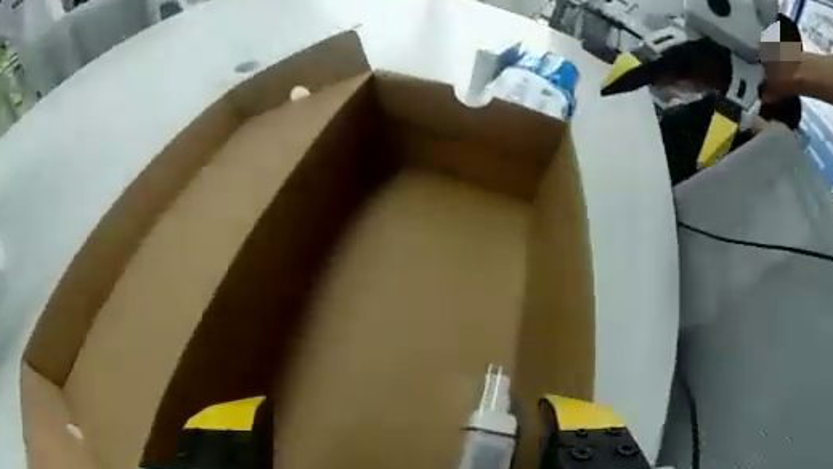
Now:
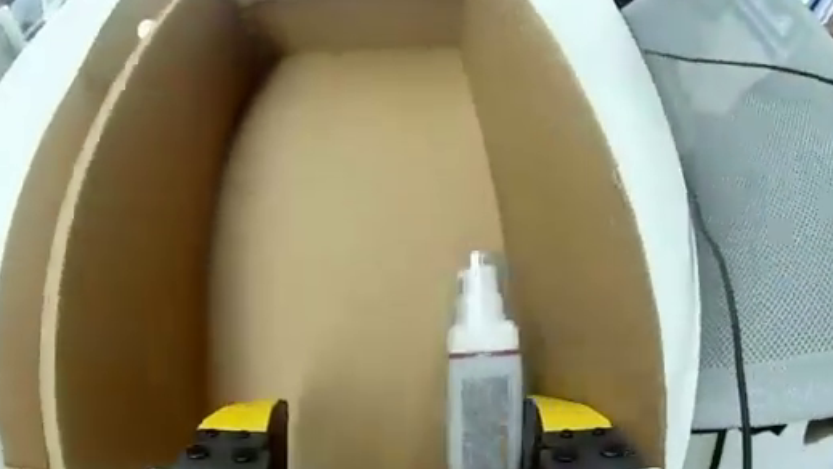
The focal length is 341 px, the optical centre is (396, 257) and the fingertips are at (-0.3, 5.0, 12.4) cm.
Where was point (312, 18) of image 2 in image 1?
[432, 144]
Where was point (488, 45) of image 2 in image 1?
[549, 215]
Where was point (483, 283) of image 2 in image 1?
[499, 386]
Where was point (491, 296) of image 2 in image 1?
[503, 396]
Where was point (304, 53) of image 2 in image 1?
[419, 169]
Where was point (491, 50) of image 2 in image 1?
[549, 219]
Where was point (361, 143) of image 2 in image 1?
[442, 260]
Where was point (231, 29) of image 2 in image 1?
[370, 131]
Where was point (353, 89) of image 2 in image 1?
[447, 214]
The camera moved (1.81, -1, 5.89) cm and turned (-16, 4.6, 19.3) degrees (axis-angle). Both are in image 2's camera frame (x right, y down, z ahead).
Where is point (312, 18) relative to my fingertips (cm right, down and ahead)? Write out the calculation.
Same point in image 1: (432, 144)
Lens distortion: too large to triangulate
Estimated depth ≈ 17.0 cm
Right of the camera ≈ -5.2 cm
Down from the camera ≈ -14.9 cm
From the fingertips = (right, down, depth) - fingertips = (-5.2, -14.9, 17.0) - (-0.3, 5.0, 12.4) = (-4.9, -19.9, 4.6) cm
Between the fingers? no
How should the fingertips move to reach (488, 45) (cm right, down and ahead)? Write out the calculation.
Same point in image 1: (549, 215)
Lens distortion: too large to triangulate
Estimated depth ≈ 14.2 cm
Right of the camera ≈ 4.6 cm
Down from the camera ≈ -10.5 cm
From the fingertips = (right, down, depth) - fingertips = (4.6, -10.5, 14.2) - (-0.3, 5.0, 12.4) = (4.9, -15.5, 1.8) cm
Between the fingers? no
